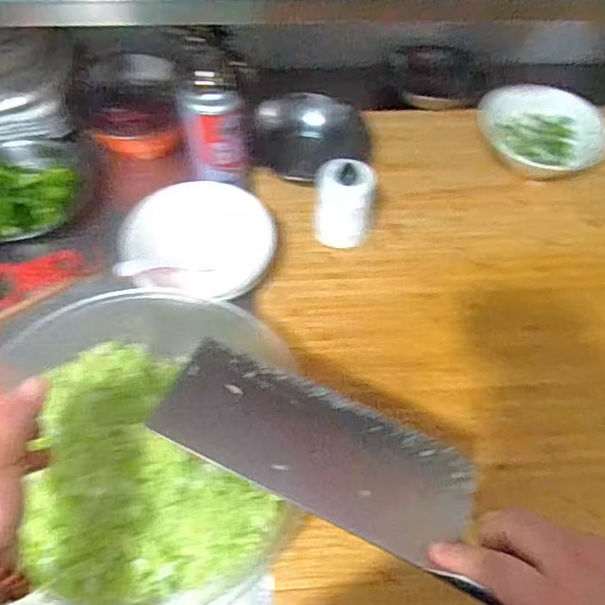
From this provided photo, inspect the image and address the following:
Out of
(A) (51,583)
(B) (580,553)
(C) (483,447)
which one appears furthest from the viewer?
(C) (483,447)

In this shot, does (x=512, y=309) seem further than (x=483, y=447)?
Yes

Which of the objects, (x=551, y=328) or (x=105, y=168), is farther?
(x=105, y=168)

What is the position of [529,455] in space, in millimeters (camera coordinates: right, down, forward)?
(227, 153, 567)

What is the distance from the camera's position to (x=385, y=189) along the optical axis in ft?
2.438

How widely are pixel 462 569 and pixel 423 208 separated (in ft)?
1.594

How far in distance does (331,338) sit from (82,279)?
12.25 inches

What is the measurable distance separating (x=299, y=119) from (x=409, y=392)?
0.383 metres

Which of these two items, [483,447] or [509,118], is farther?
[509,118]

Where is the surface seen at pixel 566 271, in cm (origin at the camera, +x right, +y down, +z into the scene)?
(31.2, -3.7, 67.2)

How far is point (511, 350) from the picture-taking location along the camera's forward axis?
62.3 cm

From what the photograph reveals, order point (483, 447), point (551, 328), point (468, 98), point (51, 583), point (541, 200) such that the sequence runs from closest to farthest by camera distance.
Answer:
point (51, 583) < point (483, 447) < point (551, 328) < point (541, 200) < point (468, 98)

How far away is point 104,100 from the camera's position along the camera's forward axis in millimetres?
764

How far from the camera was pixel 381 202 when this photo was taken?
2.392 ft

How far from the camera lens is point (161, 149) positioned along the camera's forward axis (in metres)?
0.792

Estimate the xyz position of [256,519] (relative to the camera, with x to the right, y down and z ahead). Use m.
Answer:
(-0.039, 0.184, 0.479)

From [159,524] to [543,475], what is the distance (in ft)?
1.198

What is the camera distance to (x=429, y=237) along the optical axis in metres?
0.700

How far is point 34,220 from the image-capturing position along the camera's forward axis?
678 mm

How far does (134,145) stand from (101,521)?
505 mm

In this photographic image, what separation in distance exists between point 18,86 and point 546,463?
0.750 m

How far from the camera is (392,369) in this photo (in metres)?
0.607

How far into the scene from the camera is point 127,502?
0.461 metres
